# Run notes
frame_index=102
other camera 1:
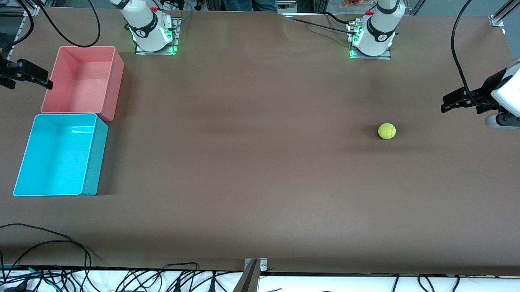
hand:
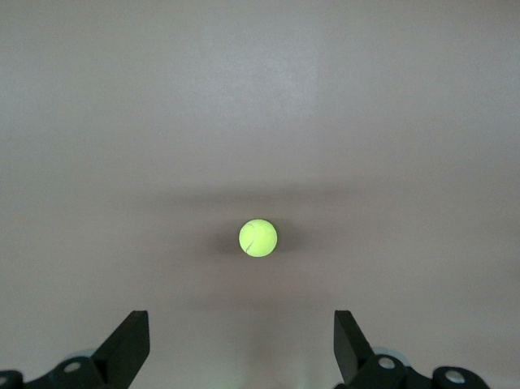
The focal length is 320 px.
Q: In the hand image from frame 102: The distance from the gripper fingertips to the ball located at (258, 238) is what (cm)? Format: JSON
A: {"value_cm": 34.6}
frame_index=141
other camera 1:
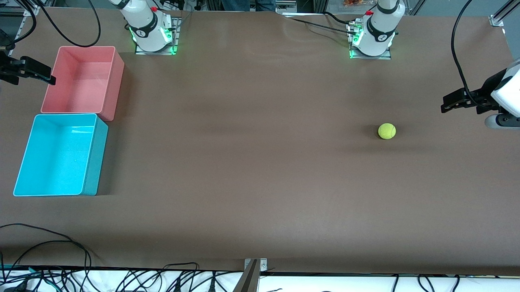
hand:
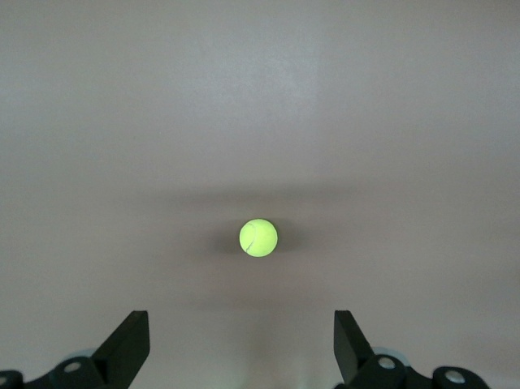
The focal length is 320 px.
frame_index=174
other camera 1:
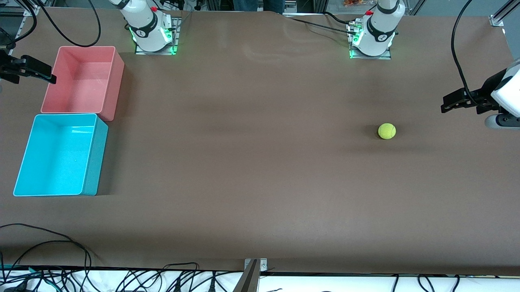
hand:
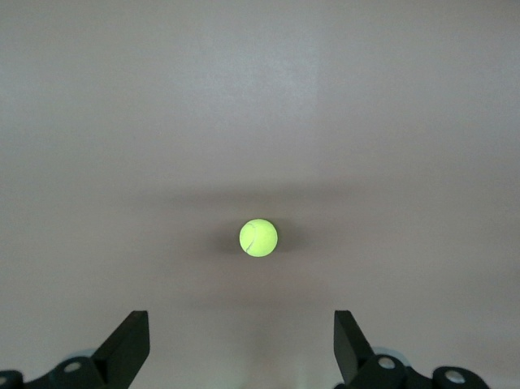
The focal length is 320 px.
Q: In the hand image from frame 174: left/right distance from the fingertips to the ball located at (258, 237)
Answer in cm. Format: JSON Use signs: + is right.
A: {"right_cm": 0.4}
